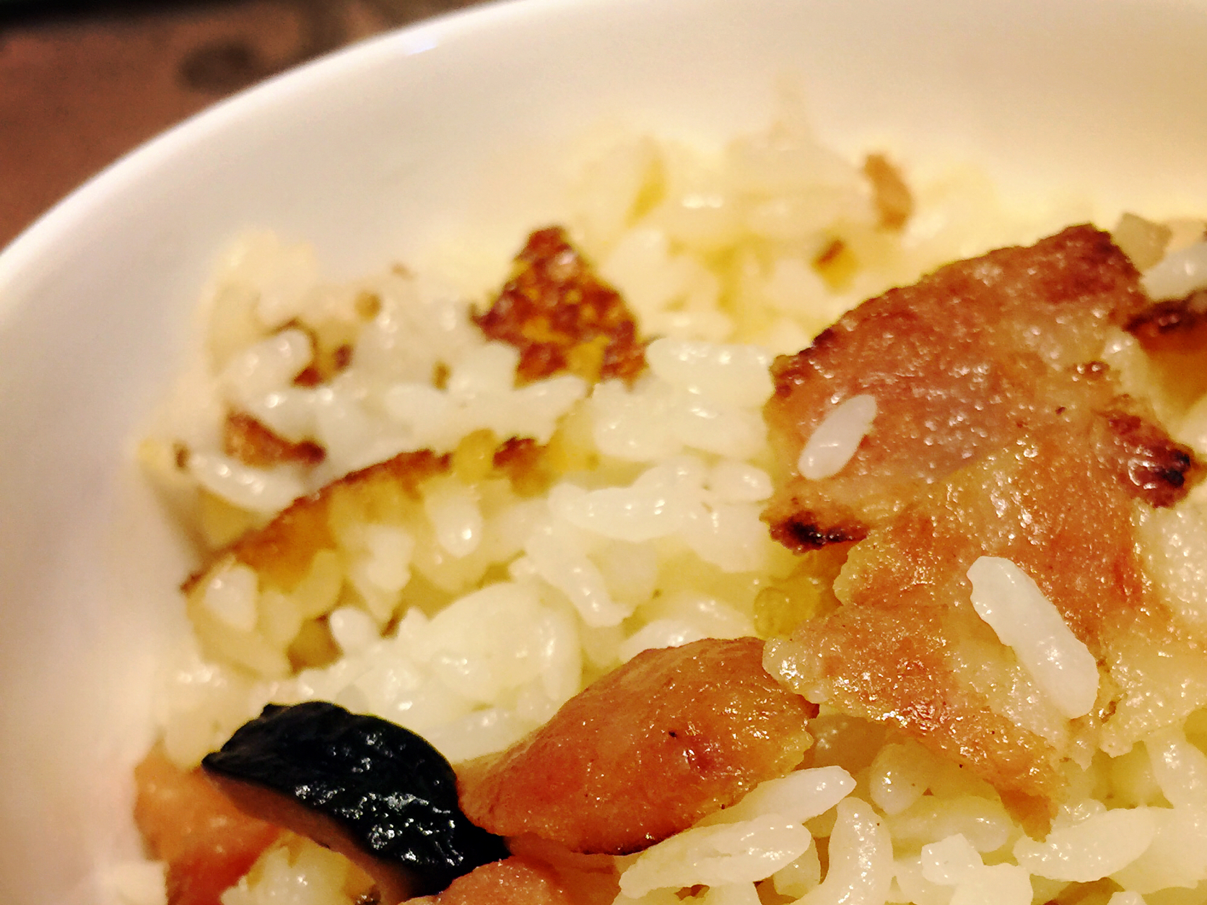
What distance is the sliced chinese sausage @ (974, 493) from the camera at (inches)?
4.3in.
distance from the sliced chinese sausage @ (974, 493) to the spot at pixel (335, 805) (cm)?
3.7cm.
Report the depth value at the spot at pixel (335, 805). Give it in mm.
109mm.
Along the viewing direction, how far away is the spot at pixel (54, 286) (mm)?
124mm.
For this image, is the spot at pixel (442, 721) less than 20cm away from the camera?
Yes.
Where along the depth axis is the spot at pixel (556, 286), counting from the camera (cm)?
14.1cm.
